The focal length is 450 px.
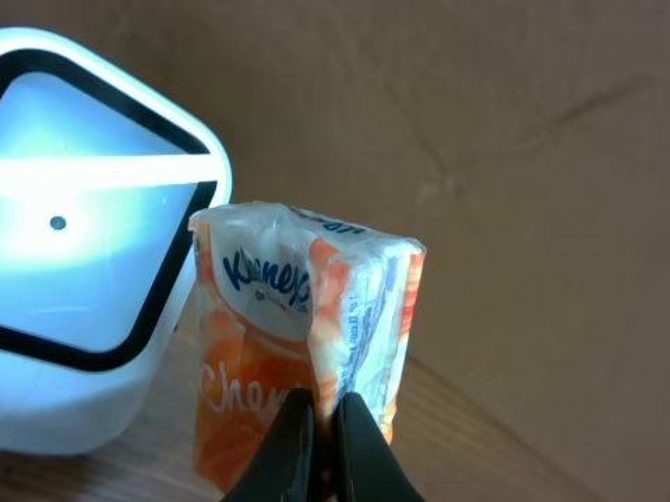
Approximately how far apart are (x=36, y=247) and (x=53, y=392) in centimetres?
4.5

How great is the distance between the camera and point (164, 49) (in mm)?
198

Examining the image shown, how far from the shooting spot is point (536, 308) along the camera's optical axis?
0.264m

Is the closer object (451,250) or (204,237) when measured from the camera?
(204,237)

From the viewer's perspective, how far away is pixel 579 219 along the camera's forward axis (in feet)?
0.680

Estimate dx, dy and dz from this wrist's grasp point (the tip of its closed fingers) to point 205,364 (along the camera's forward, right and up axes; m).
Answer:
(0.015, -0.030, 0.007)

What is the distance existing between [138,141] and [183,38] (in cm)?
6.9

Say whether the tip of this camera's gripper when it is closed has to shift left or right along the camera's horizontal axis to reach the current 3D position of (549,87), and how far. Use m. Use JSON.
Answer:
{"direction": "right", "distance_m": 0.080}

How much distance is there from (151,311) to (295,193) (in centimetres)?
11.4

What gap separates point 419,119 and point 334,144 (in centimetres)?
4.3

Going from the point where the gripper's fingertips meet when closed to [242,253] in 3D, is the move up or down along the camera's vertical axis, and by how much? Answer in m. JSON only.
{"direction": "up", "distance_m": 0.034}

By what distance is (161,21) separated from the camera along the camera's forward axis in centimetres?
18.8

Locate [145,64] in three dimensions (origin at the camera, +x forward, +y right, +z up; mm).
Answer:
(207, -87, 86)

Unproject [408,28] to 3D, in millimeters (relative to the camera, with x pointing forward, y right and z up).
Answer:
(165, 27, 82)

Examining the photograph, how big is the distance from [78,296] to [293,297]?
86 millimetres

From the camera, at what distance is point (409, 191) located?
0.223 meters

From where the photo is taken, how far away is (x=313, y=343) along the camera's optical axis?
8.4 centimetres

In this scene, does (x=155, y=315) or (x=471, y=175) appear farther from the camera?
(x=471, y=175)

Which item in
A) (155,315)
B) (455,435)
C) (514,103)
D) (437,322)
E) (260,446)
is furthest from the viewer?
(455,435)

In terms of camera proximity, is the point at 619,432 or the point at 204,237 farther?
the point at 619,432

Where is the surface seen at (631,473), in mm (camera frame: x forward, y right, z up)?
(412, 270, -203)

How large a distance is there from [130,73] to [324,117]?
0.096m

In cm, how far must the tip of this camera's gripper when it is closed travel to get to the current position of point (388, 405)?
1.7

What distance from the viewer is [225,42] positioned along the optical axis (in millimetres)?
188

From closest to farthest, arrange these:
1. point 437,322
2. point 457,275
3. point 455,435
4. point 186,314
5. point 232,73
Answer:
point 232,73, point 186,314, point 457,275, point 437,322, point 455,435

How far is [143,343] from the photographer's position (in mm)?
149

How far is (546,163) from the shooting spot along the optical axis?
19.1cm
